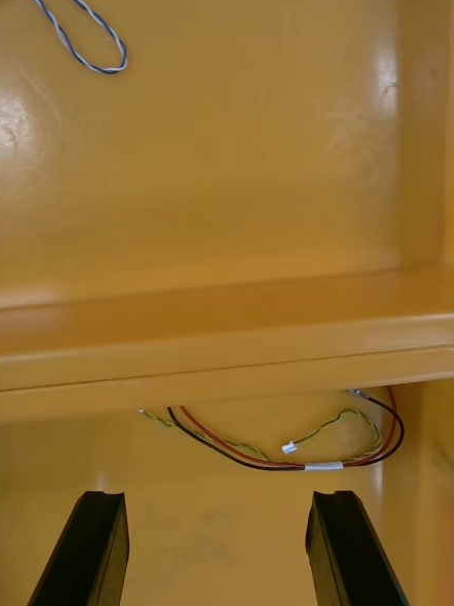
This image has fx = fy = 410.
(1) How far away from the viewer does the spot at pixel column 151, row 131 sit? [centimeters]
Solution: about 20.2 centimeters
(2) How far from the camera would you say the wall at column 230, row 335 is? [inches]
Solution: about 6.6 inches
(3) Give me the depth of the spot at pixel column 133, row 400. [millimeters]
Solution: about 171 millimeters
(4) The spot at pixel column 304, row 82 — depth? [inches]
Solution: about 7.9 inches
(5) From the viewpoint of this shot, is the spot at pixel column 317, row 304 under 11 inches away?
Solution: yes
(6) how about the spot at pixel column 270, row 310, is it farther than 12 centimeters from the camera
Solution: yes
